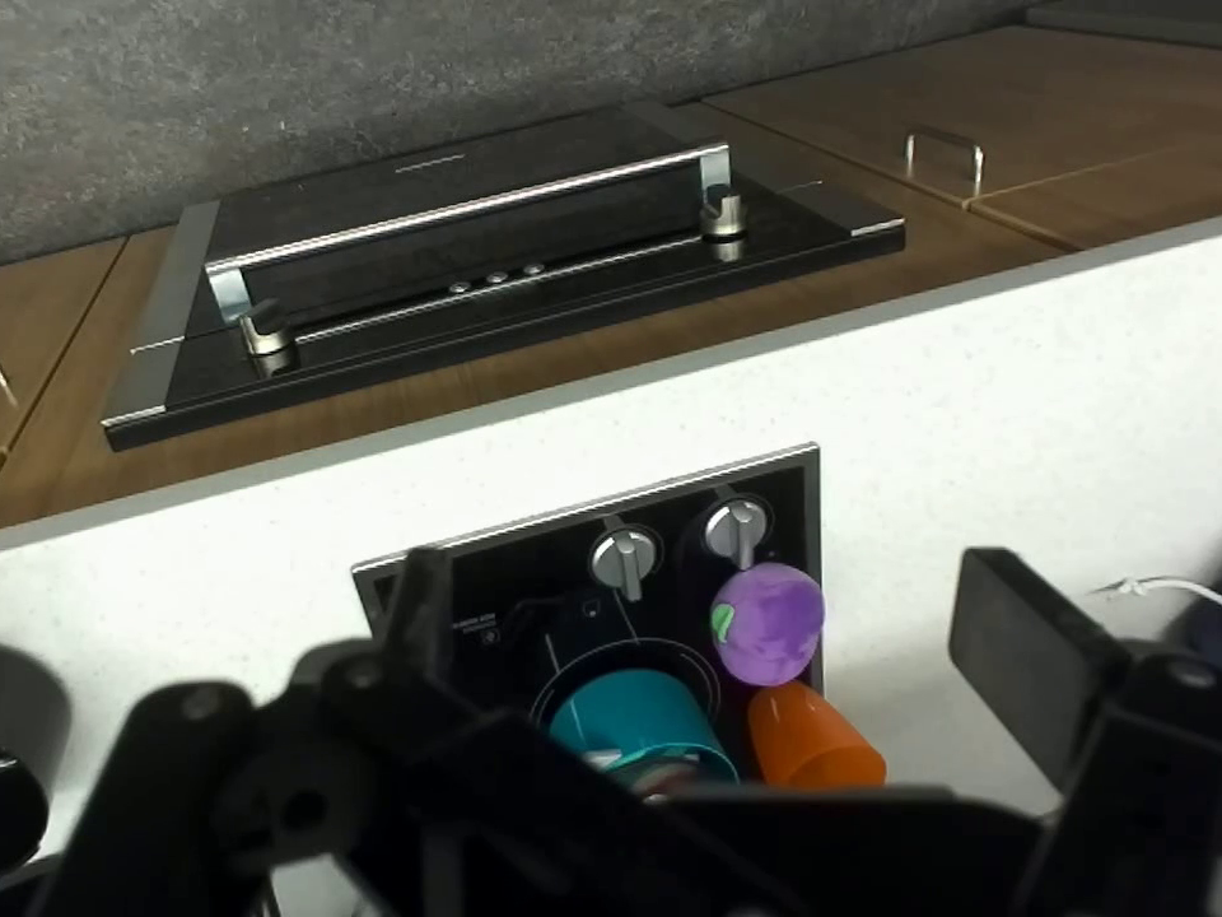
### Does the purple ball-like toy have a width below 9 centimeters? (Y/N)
Y

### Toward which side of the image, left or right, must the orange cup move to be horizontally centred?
Left

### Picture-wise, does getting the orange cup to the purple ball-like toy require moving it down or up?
Up

